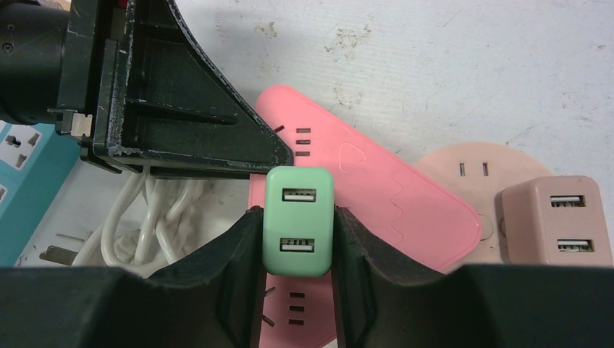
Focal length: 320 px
1. If someone behind the camera can't find the pink socket strip, should I say check to the right or left of the tan adapter?
left
2. To carry the pink socket strip over to the tan adapter, should the arm head toward the left side of the frame?
no
3. If something were placed exactly halfway between the green plug and the round beige socket, would it appear to the right of the green plug?
yes
4. Suppose the camera faces due south. Is the green plug on the east or west side of the round beige socket?
east
5. If the round beige socket and the green plug were towed in a line straight toward the camera, would the green plug be in front?
yes
